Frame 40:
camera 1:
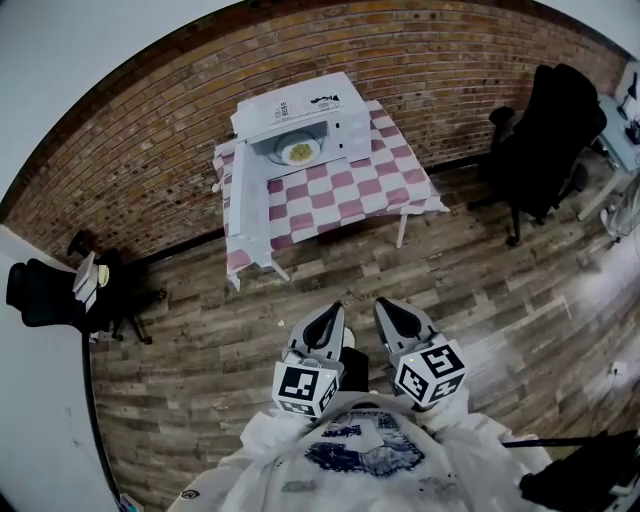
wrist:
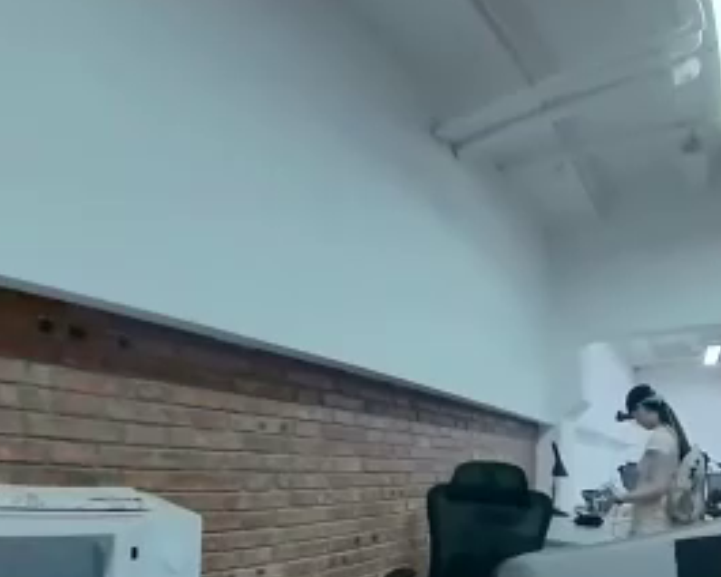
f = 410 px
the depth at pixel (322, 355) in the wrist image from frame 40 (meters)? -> 1.28 metres.
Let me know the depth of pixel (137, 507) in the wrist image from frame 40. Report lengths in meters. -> 0.56 metres.
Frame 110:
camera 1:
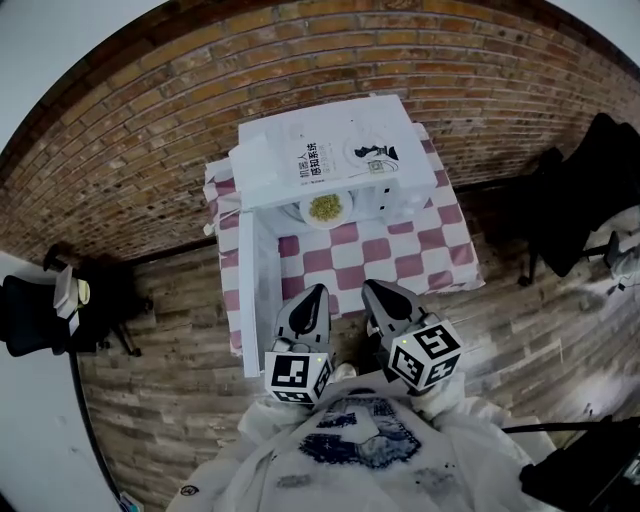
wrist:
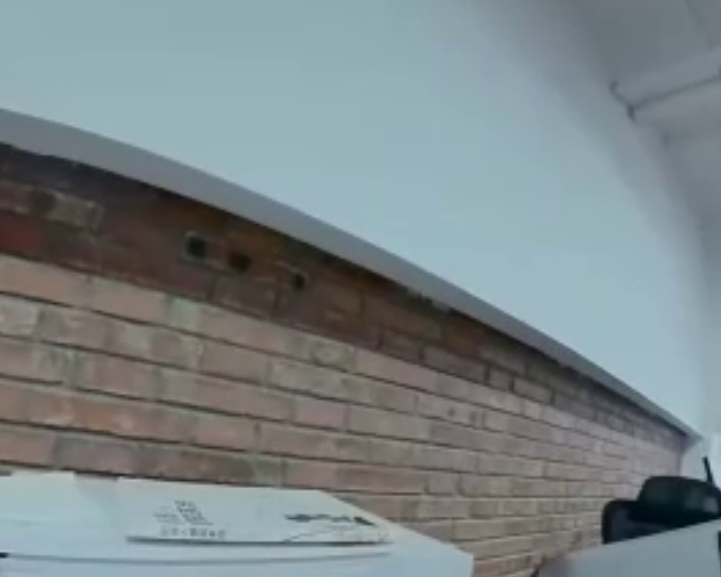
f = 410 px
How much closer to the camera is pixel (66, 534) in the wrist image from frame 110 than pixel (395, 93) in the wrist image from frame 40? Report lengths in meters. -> 1.79 metres.
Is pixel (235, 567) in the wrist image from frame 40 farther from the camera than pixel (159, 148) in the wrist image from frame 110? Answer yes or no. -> Yes.
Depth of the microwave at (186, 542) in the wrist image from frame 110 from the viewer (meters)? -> 0.25 metres.
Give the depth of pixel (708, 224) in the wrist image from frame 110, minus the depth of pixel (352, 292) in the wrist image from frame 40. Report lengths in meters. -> 1.29 metres.
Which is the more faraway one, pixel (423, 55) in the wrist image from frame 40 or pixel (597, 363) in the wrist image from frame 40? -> Pixel (597, 363) in the wrist image from frame 40.
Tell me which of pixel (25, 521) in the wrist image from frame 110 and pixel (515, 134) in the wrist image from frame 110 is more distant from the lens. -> Pixel (515, 134) in the wrist image from frame 110.
